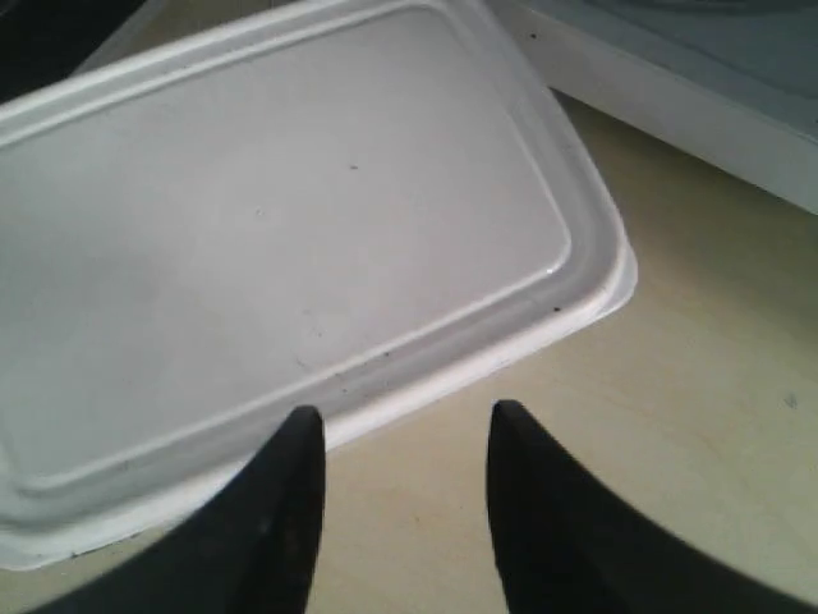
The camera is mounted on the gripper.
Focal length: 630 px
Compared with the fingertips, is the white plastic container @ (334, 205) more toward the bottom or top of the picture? top
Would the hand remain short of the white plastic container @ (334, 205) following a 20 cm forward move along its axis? no
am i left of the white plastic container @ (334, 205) no
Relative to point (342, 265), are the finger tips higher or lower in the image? lower
